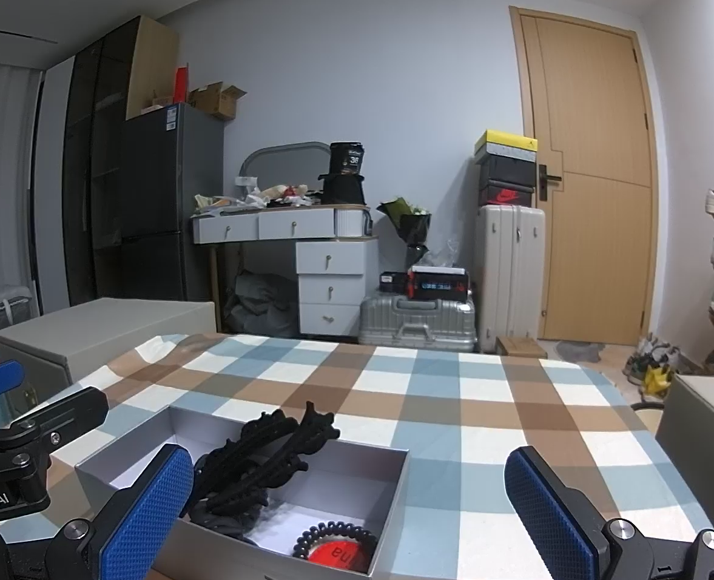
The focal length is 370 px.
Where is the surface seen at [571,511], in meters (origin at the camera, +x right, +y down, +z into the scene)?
(0.045, 0.043, 0.057)

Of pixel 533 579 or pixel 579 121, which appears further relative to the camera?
pixel 579 121

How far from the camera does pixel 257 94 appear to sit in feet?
7.129

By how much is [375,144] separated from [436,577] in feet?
7.103

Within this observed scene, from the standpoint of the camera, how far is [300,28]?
2.037 meters

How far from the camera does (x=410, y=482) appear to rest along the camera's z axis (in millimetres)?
255

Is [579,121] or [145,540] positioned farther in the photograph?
[579,121]

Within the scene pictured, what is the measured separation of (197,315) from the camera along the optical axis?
671 mm

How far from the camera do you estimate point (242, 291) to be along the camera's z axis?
2031mm

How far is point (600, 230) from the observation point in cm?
186.7

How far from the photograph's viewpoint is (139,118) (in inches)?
72.51

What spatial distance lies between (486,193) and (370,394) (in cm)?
151.8

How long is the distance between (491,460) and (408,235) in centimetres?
171.2

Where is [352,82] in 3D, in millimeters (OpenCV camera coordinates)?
(-24, -1274, 2040)

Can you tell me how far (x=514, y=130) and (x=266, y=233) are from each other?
149.9 cm

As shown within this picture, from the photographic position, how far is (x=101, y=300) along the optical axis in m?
0.806

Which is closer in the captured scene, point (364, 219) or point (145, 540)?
point (145, 540)

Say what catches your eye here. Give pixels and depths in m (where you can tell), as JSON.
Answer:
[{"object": "open grey cardboard box", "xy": [279, 579], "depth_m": 0.120}, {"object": "coiled black band", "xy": [334, 530]}]
